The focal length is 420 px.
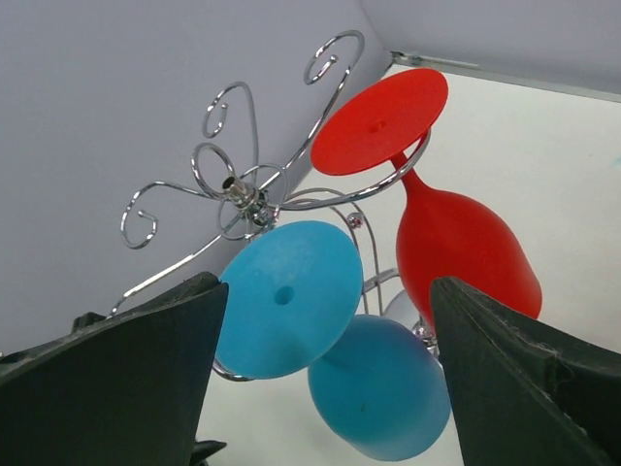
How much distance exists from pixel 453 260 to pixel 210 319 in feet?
0.489

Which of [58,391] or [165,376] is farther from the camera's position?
[165,376]

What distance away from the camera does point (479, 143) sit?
22.49 inches

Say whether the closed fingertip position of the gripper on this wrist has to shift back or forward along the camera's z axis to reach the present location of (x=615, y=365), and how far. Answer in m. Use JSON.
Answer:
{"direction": "back", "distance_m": 0.082}

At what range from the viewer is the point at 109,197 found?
0.660 metres

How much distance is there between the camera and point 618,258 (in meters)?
0.405

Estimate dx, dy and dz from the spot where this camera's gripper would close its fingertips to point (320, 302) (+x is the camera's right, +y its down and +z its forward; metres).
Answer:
(-0.002, 0.011, 0.025)

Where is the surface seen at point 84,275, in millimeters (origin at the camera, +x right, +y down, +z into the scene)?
(-361, 68, 691)

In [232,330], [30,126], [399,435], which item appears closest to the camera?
[232,330]

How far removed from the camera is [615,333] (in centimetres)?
37.8

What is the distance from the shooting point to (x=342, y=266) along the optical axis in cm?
17.8

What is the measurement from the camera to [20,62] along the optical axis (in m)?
0.534

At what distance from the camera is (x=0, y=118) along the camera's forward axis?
548 millimetres

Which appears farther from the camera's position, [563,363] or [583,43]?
[583,43]

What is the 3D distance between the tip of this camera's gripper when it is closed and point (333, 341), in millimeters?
28

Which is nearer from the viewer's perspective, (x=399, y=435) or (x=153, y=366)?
(x=153, y=366)

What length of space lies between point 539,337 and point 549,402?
2.0cm

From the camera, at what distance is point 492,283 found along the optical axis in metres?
0.231

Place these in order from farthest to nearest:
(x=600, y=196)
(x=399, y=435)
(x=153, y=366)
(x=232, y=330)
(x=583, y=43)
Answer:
(x=583, y=43), (x=600, y=196), (x=399, y=435), (x=232, y=330), (x=153, y=366)

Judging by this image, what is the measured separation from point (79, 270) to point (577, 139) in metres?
0.740

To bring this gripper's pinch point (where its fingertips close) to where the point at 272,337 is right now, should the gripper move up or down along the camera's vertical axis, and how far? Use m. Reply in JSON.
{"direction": "down", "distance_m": 0.025}

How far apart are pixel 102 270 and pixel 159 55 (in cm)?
35.2

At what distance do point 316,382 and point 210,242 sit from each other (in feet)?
1.915

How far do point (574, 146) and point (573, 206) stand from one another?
0.084m

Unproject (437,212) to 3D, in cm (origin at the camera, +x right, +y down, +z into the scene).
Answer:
(7.2, -1.2, 23.2)

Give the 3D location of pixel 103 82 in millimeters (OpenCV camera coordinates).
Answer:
(-284, -208, 589)

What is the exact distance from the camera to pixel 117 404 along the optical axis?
79 millimetres
